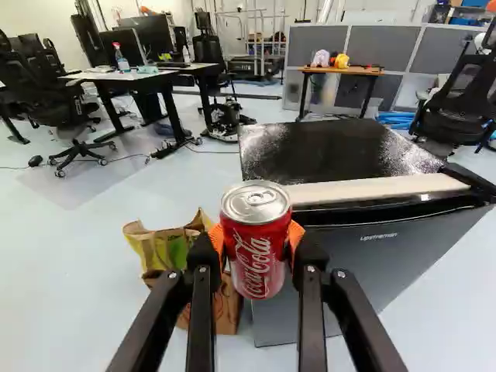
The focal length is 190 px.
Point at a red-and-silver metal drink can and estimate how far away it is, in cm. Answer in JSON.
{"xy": [262, 263], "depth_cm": 15.5}
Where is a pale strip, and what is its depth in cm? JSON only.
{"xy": [304, 194], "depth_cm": 33.3}
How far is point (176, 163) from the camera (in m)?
1.97
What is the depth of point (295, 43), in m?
2.67
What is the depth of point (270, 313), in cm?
55.1
